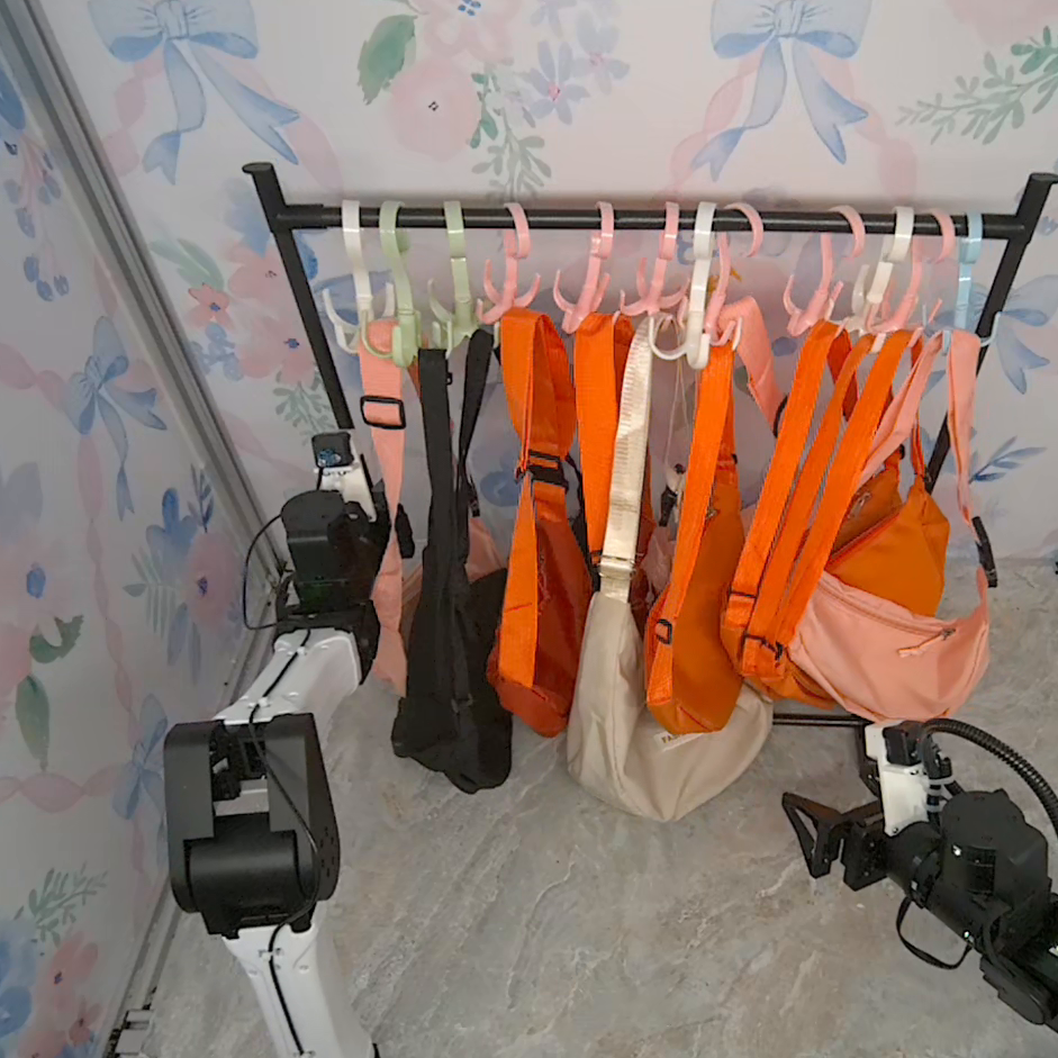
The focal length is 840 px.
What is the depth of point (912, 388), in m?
0.748
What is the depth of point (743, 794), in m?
0.997
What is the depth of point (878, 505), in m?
0.941
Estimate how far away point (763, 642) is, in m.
0.884
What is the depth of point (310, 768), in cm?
54.4
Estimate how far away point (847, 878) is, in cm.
72.1
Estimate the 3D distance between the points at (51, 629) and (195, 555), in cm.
29.0
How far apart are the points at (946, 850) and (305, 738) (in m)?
0.459
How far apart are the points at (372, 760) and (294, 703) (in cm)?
46.1
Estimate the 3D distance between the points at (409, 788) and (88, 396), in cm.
53.4
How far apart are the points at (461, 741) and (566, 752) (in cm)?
18.9
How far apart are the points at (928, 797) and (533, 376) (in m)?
0.497
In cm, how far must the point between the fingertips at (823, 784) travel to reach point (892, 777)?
11.3
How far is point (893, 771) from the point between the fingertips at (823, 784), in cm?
11.7
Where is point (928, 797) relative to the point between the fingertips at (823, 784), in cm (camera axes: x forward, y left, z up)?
-11.7, -5.8, 0.7
